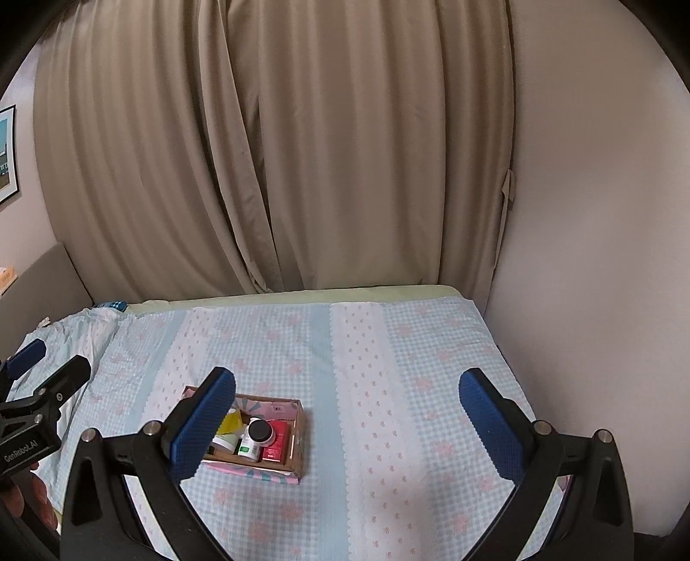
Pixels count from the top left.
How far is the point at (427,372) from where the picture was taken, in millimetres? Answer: 641 millimetres
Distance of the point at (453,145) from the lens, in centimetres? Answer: 73.4 centimetres
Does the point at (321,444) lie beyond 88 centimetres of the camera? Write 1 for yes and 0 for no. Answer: 0
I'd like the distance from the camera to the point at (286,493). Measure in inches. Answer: 16.0 inches
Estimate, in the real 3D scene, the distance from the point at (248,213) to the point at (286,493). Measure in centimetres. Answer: 83.8 centimetres
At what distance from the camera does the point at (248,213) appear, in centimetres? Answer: 84.4 centimetres
